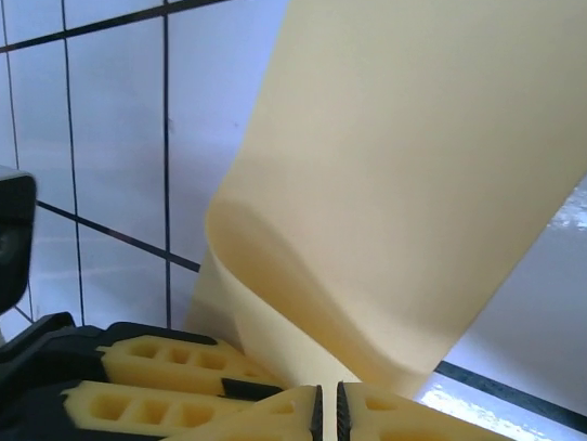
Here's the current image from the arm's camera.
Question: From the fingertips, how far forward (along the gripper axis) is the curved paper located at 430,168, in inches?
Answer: About 1.4in

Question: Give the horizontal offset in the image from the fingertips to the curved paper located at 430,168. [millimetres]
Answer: Right: 25mm

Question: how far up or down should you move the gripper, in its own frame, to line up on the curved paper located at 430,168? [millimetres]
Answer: Up: 43mm

